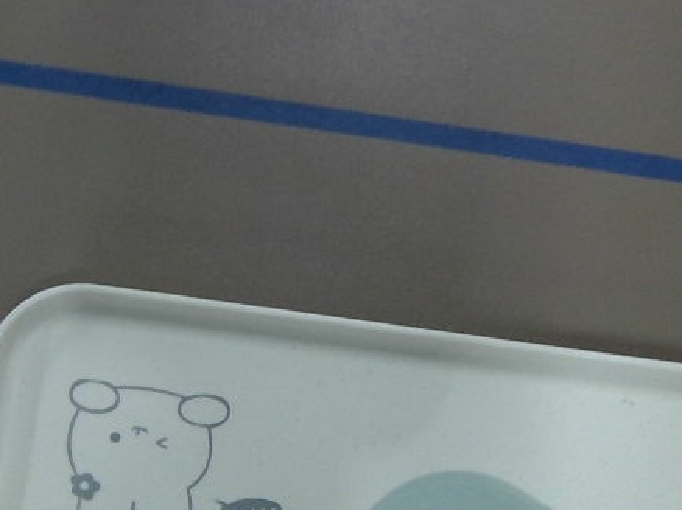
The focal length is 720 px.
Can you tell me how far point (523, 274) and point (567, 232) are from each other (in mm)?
25

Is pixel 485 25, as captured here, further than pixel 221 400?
Yes

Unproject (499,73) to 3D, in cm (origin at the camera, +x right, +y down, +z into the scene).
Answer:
(6.4, -7.3, 29.8)

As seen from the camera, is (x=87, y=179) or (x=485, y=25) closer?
(x=87, y=179)

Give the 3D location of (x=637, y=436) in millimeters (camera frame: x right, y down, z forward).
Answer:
(114, 70, 284)

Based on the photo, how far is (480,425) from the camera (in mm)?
277

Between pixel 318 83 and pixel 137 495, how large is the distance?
174 mm

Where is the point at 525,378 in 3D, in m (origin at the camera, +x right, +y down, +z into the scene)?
(0.071, 0.048, 0.281)

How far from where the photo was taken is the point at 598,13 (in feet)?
1.00

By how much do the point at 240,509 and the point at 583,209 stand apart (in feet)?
0.58

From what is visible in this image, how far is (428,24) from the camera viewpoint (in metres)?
0.30

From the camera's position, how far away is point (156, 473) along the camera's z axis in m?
0.26

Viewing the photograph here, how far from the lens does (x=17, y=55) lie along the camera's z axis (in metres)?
0.28

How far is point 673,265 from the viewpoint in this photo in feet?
0.97

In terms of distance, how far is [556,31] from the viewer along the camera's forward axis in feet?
0.99

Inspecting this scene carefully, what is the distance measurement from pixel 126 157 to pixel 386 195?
4.06 inches

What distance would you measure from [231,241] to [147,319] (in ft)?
0.14

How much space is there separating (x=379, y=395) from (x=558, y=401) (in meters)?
0.07

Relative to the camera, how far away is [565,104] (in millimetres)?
299

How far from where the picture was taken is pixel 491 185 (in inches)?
11.51
